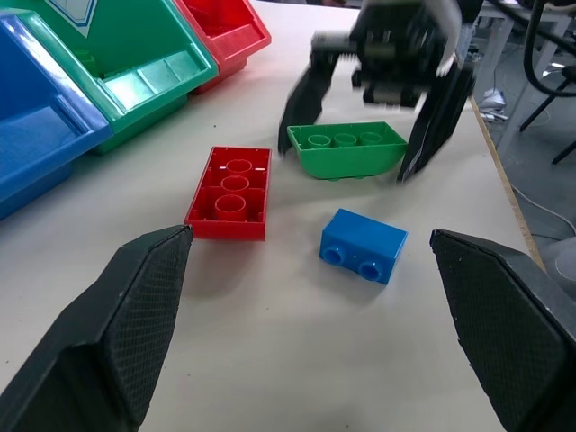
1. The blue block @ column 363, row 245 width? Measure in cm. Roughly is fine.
3
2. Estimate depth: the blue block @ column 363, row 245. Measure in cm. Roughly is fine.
14
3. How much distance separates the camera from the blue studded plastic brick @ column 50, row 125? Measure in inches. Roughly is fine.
6
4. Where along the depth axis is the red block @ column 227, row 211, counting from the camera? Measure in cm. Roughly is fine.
15
